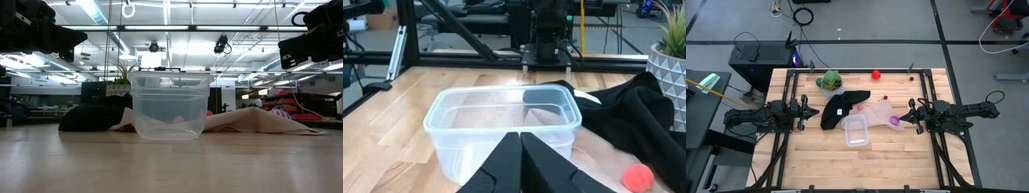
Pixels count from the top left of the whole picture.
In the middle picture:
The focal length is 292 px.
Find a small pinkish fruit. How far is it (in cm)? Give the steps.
Location: (637, 179)
Edges: (624, 186), (651, 170)
Size in the image = √((651 - 624)² + (186 - 170)²) = 31 px
Physical size ≈ 3.4 cm
Distance = focal length · physical size / size in the image = 292 · 3.4 / 31 = 32.0 cm
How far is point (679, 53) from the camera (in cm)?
41.3
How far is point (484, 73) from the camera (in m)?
0.720
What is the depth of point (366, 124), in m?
0.488
